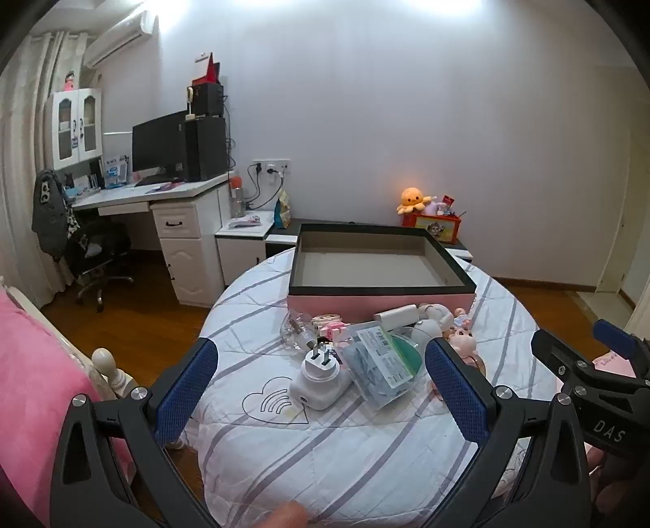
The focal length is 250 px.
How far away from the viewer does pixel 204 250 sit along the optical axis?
4.017ft

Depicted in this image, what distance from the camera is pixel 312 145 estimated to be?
139.1 centimetres

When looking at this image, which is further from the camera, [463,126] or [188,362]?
[463,126]

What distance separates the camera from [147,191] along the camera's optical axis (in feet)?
3.69

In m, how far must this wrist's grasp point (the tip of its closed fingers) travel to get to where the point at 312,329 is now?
0.18

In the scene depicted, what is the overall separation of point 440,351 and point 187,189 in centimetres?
127.7

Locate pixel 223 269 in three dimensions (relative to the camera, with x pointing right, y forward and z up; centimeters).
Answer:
(-57.8, 143.5, -1.3)

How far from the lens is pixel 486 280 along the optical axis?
0.44 meters

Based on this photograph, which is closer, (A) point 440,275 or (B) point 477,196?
(A) point 440,275

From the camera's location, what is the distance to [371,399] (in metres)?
0.21

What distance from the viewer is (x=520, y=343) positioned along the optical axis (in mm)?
281

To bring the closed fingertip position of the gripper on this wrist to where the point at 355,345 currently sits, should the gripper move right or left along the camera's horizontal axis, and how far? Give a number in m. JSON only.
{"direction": "right", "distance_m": 0.037}

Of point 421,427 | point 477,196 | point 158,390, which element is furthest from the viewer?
point 477,196

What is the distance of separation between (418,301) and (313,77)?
1455mm

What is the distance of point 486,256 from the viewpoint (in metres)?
1.59

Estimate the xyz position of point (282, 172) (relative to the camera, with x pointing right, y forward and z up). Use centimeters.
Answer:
(-22.9, 148.4, 59.3)

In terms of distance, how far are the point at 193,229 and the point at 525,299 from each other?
2.38m

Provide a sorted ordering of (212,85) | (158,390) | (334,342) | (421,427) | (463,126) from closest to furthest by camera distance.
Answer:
(158,390) → (421,427) → (334,342) → (212,85) → (463,126)

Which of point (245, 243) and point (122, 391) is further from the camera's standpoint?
point (245, 243)

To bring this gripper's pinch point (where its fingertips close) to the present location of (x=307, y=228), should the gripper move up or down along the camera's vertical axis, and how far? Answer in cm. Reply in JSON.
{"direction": "up", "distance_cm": 11.8}

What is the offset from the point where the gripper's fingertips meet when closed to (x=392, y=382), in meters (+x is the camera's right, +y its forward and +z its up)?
(0.069, 0.082, -0.074)

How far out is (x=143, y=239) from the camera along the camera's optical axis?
5.990 feet

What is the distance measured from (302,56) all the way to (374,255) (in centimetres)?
138.7

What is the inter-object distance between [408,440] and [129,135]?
2404 mm

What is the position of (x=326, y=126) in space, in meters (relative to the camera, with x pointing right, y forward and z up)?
(0.041, 1.325, 0.835)

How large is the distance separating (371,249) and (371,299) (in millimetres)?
229

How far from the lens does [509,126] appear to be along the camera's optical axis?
111.3 centimetres
